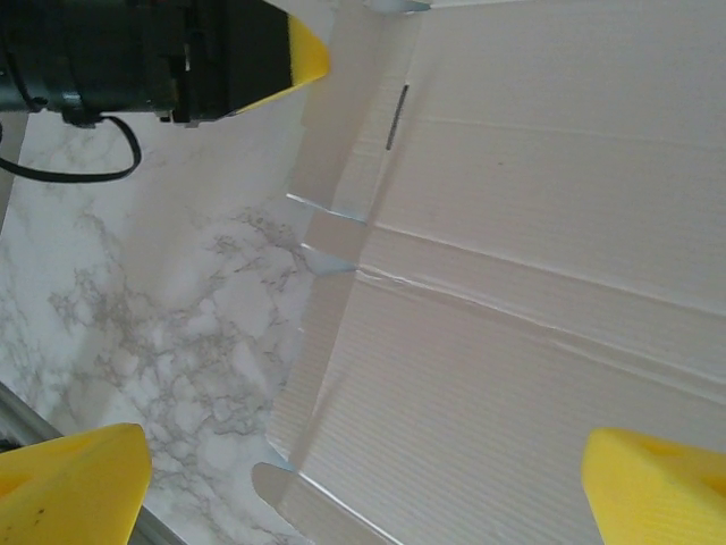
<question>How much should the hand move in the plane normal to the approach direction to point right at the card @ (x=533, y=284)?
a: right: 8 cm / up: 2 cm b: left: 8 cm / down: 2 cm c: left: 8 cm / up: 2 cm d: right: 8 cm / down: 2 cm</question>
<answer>d: right: 8 cm / down: 2 cm</answer>
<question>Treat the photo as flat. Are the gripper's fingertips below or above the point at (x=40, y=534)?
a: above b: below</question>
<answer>a: above</answer>
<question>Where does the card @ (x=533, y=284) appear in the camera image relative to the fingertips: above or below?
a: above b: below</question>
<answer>a: above</answer>
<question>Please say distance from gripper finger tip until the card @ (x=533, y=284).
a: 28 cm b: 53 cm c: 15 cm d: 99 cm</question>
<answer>c: 15 cm</answer>
